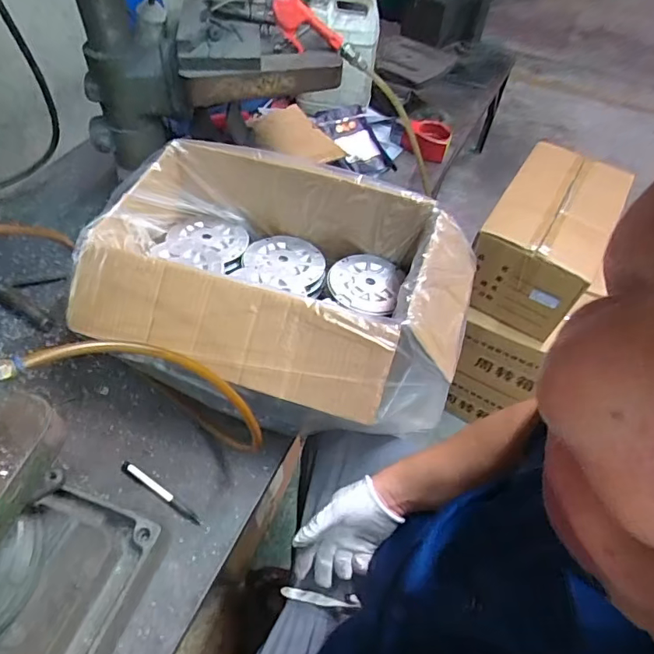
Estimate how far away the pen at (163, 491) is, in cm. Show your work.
Edge pixels: (122, 464), (200, 522)
Real span across the view ≈ 13.3 cm
Apparent span = √((200 − 122)² + (522 − 464)²) = 97 px
Focal length ≈ 490 px
Depth = focal length × real span ÷ apparent span = 490 × 13.3 ÷ 97 = 67.2 cm
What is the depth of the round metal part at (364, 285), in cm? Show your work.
Edge pixels: (326, 280), (403, 280)
Real span across the view ≈ 12.6 cm
Apparent span = 403 − 326 = 77 px
Depth = focal length × real span ÷ apparent span = 490 × 12.6 ÷ 77 = 80.2 cm
